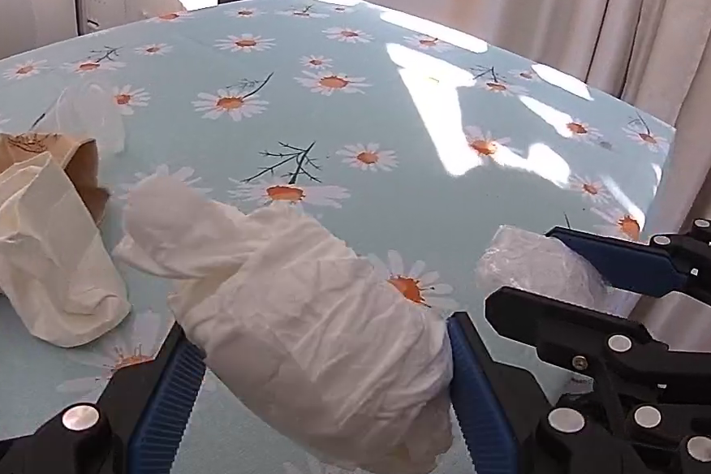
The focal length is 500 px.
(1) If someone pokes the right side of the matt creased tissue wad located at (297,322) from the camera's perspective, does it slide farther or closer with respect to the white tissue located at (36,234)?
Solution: Closer
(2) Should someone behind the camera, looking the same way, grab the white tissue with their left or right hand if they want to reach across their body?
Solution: Right
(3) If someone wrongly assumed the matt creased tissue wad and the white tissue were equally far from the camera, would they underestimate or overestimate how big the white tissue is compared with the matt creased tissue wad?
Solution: Underestimate
